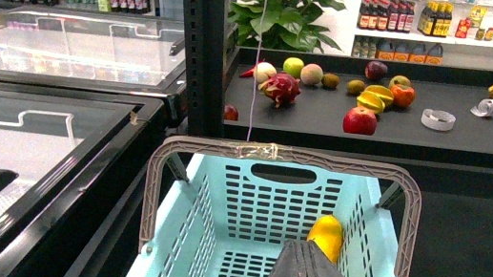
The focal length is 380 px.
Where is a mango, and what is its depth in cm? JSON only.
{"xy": [326, 236], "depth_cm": 61.9}
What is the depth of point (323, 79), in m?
1.470
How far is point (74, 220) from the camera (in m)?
0.553
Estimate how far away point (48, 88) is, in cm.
91.7
